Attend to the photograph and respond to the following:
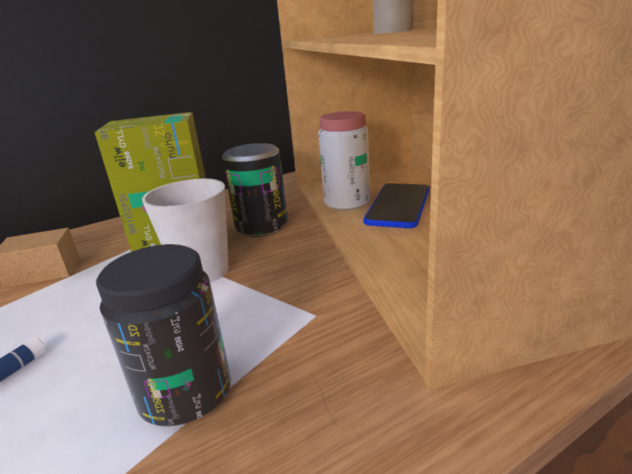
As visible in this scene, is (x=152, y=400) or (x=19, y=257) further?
(x=19, y=257)

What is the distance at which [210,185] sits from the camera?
49.2 centimetres

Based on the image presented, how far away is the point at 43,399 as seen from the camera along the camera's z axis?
340mm

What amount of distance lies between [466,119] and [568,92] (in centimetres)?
6.3

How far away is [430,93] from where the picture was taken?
25.58 inches

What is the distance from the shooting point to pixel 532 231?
0.912 feet

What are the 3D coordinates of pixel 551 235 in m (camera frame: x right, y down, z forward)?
(0.154, -0.001, 0.283)

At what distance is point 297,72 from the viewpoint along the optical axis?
2.143ft

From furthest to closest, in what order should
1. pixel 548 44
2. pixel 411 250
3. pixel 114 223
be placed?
pixel 114 223 > pixel 411 250 > pixel 548 44

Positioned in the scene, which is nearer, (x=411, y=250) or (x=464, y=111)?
(x=464, y=111)

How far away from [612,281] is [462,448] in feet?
0.545

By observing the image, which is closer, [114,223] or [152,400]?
[152,400]

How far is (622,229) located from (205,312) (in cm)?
28.9

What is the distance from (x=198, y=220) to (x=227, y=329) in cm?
11.4

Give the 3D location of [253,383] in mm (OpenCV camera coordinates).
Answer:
(-49, 114, 336)

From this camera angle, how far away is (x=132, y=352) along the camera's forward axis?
10.68 inches

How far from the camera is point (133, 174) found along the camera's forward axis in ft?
1.596

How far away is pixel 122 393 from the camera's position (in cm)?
33.8

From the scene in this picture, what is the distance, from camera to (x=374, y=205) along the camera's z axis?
600 mm

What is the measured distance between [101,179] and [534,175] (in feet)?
2.166

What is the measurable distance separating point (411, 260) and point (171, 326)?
0.925ft

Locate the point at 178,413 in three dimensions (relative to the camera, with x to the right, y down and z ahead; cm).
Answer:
(-9.4, 12.0, 29.4)

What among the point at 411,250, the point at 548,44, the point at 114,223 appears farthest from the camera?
the point at 114,223
